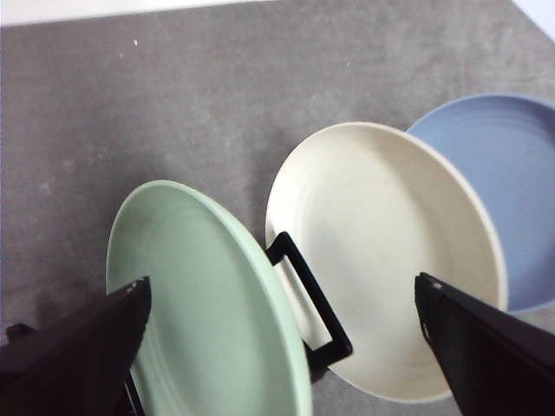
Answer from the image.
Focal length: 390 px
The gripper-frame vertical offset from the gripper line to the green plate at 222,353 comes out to ten centimetres down.
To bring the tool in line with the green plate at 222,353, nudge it left.
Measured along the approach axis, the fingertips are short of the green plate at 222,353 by nine centimetres.
